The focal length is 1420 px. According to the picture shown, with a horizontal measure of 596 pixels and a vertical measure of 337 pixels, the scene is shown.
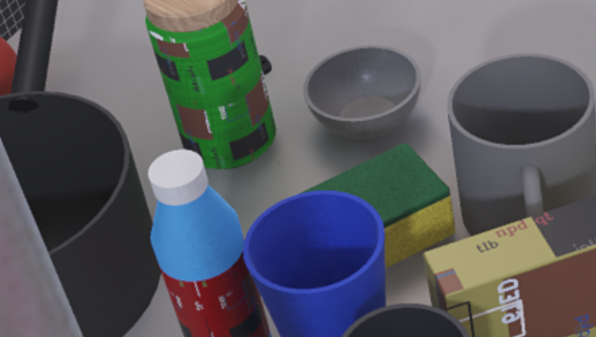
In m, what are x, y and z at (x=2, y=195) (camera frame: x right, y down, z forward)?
(-0.085, 0.008, 0.406)

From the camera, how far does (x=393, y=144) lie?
38.48 inches

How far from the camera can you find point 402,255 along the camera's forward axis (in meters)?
0.89

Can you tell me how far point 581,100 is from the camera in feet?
2.85

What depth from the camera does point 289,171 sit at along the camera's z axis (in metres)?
0.98

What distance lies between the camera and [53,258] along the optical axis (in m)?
0.82

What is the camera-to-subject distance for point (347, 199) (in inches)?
31.51

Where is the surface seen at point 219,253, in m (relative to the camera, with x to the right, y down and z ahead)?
(-0.043, 0.046, 0.776)

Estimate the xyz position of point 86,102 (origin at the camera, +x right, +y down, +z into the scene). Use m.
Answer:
(-0.136, -0.043, 0.915)

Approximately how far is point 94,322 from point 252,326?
106 millimetres

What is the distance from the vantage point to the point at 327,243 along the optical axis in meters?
0.83

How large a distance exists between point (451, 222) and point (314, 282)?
4.22 inches

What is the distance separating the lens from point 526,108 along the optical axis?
906 millimetres

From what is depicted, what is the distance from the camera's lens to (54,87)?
1.09 meters
